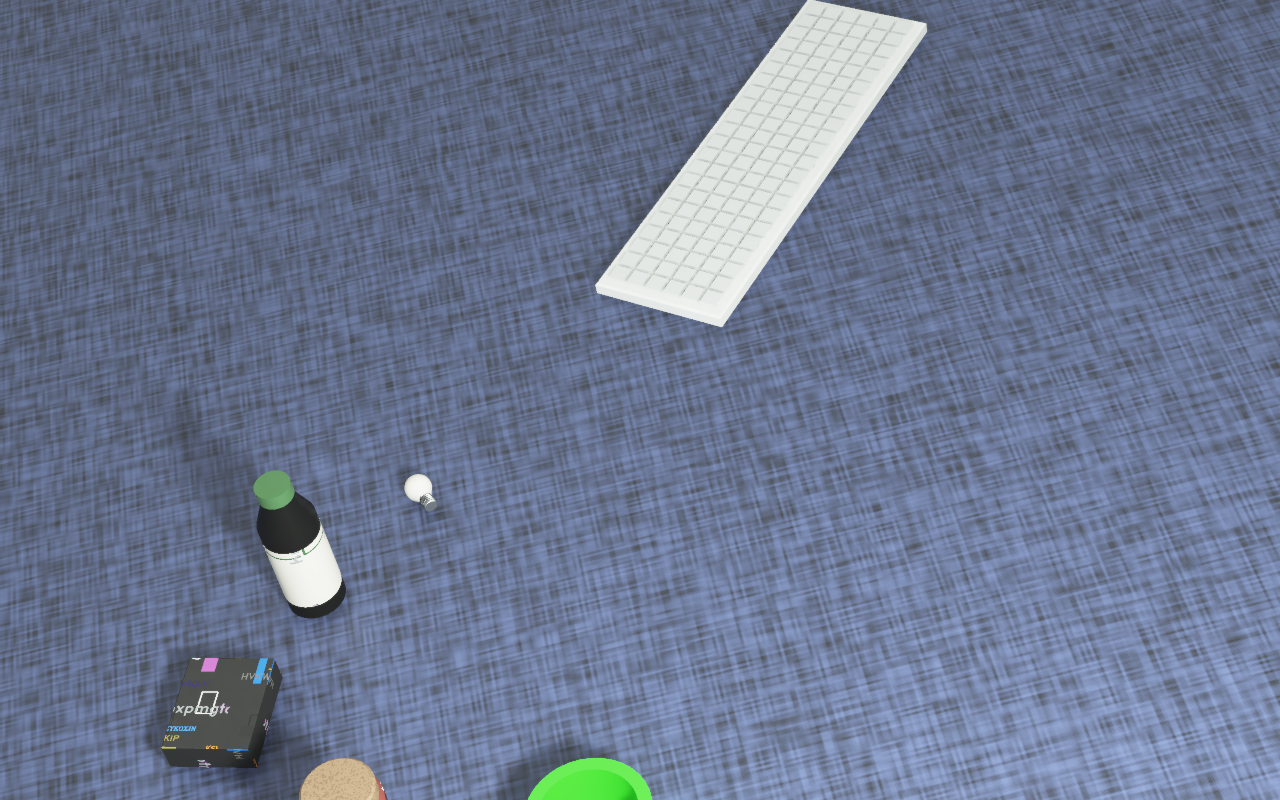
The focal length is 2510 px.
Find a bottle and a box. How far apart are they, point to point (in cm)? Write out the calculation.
Bottle: pixel (297, 547), depth ≈ 201.4 cm
Box: pixel (222, 712), depth ≈ 198.9 cm
Offset across the image ≈ 14.1 cm
Depth offset = 201.4 - 198.9 = 2.5 cm
Straight-line distance = √(offset across the image² + depth offset²) = √(14.1² + 2.5²) = 14.3 cm
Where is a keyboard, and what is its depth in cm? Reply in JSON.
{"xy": [761, 163], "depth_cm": 234.9}
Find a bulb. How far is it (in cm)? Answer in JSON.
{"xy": [420, 491], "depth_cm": 212.9}
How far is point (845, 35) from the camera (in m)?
2.462
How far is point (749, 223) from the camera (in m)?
2.295
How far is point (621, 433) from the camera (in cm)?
216.3
